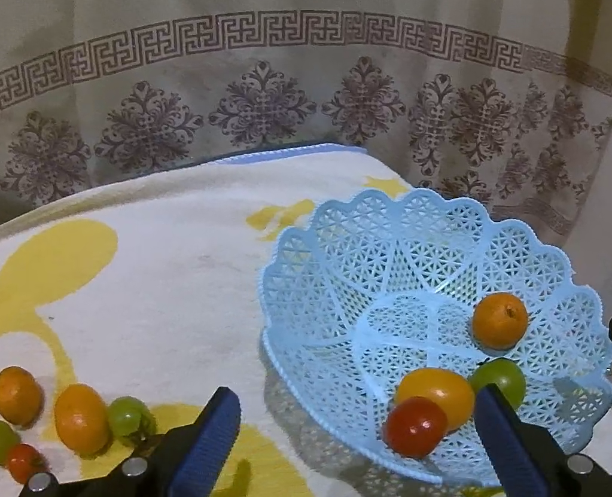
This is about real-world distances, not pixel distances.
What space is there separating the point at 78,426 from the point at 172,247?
7.02 inches

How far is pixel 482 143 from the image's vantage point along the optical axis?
0.519 m

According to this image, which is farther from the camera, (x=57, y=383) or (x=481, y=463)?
(x=57, y=383)

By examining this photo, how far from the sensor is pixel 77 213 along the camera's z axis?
366 millimetres

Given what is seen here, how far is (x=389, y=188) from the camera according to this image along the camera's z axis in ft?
1.246

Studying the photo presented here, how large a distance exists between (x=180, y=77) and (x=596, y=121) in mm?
831

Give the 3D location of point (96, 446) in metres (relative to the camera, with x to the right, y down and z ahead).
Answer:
(-0.125, 0.106, 0.163)

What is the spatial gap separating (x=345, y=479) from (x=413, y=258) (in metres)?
0.171

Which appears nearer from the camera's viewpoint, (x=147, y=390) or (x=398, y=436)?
(x=398, y=436)

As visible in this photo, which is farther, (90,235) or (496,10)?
(496,10)

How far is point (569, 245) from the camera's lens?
2.661 ft

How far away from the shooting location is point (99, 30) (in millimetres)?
323

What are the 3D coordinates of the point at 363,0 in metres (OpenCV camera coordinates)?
(0.064, -0.341, 0.416)

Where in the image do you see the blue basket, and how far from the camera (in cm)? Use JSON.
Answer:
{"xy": [301, 281], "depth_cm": 22.3}

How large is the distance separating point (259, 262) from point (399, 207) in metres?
0.114

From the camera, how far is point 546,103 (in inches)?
25.35

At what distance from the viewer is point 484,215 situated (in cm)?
26.0

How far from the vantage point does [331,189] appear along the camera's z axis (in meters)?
0.361
